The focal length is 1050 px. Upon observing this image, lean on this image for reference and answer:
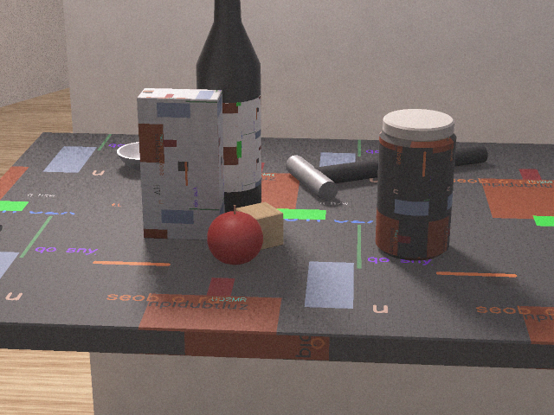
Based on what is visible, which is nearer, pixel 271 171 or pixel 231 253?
pixel 231 253

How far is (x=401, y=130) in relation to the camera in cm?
111.2

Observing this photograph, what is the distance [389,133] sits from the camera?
3.693 ft

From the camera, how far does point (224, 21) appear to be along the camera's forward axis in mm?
1196

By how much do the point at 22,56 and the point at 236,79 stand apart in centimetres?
309.5

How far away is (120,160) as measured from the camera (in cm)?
147.8

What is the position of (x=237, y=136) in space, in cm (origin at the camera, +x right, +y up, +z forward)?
(-4.6, 8.3, 122.5)

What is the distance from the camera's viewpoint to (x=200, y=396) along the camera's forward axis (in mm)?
1995

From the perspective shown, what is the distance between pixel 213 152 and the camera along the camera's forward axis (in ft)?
3.852

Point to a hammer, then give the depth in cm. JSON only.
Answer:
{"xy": [357, 171], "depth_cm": 138.5}

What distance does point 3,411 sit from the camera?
2085mm

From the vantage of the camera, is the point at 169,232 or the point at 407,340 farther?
the point at 169,232

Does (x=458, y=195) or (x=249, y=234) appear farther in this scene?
(x=458, y=195)

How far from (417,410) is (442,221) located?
35.50 inches

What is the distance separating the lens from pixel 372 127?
1.773 m

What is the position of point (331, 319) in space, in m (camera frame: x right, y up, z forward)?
(0.054, -0.111, 1.035)

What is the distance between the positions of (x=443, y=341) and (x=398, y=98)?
81.5 cm

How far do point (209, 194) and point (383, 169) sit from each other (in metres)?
0.201
